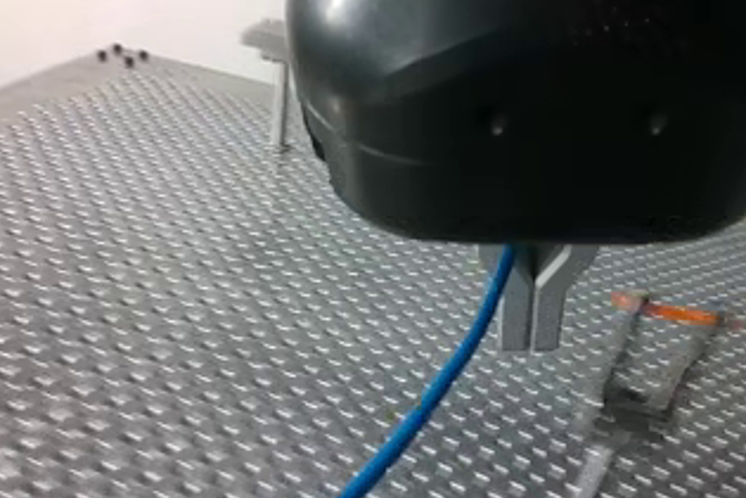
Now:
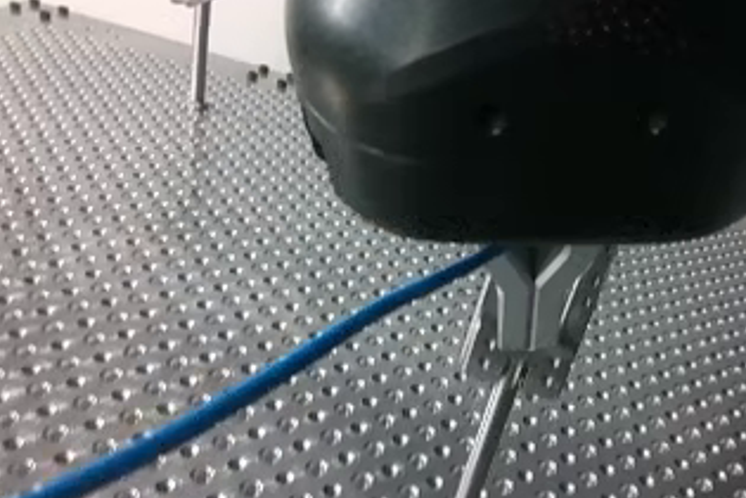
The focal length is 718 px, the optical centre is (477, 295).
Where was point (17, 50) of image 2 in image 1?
[112, 99]
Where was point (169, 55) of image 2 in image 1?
[242, 94]
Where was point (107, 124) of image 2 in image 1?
[203, 170]
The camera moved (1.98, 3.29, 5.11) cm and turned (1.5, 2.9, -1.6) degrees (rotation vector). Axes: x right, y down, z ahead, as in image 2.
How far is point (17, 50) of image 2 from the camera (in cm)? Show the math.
Match in image 1: (112, 99)
Lens distortion: small
Without the rotation = (112, 99) rotated by (-1.5, -2.9, 1.6) degrees = (73, 103)
Parallax in x = 73 - 17 = 56 px
Pixels from centre = 73 - 477 = -404 px
Depth = (focal length · move right - pixels from centre · move ahead) / parallax = (718 · 1.98 - (-404) · 5.11) / 56 = (1421.64 - (-2064.44)) / 56 = 3486.08 / 56 = 62.3 cm
